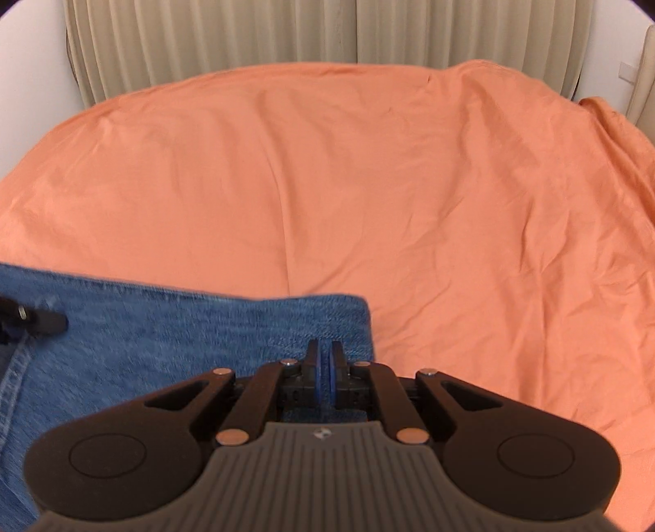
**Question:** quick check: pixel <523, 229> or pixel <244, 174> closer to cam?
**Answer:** Pixel <523, 229>.

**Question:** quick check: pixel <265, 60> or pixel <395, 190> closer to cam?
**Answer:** Pixel <395, 190>.

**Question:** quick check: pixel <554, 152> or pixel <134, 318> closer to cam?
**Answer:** Pixel <134, 318>.

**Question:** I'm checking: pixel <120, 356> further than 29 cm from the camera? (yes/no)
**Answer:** No.

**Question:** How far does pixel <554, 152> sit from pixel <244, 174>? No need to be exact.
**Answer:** Approx. 44 cm.

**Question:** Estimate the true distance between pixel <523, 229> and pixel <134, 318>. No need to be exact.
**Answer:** Approx. 36 cm.

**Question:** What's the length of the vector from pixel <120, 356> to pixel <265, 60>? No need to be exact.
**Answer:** Approx. 118 cm.

